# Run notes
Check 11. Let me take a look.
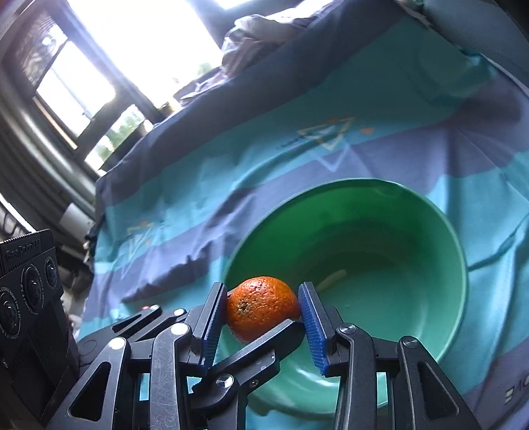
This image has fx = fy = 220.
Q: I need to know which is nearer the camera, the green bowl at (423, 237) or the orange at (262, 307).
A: The orange
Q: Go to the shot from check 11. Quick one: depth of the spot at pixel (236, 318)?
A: 0.102 meters
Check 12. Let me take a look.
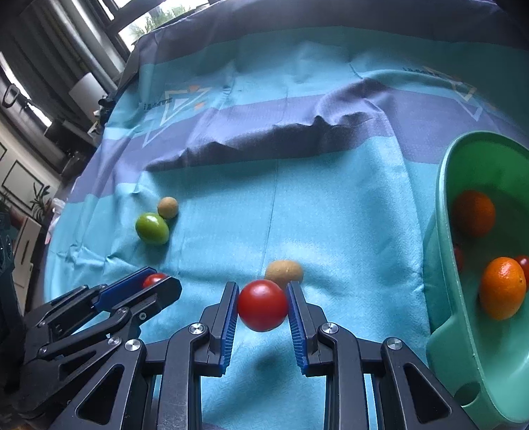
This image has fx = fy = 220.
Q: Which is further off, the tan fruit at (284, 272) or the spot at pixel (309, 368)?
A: The tan fruit at (284, 272)
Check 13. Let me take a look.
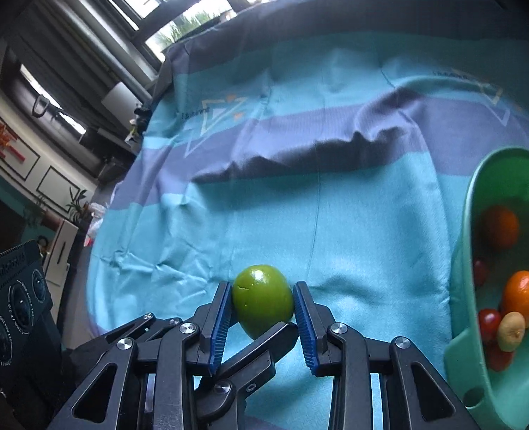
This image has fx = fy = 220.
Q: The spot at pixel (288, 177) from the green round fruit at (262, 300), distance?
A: 0.171 meters
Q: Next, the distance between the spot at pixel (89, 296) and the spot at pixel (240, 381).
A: 0.456 meters
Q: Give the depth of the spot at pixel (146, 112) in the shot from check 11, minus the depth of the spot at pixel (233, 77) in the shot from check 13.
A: 0.585 meters
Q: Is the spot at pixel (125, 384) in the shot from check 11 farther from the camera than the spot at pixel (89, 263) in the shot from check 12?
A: No
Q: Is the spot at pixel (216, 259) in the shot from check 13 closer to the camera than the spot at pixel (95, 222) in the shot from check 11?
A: Yes
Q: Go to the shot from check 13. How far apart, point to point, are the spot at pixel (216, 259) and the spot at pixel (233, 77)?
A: 0.456 meters
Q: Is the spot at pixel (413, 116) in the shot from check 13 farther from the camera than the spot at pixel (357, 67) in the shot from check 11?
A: No
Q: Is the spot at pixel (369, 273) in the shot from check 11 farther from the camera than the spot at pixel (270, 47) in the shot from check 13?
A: No
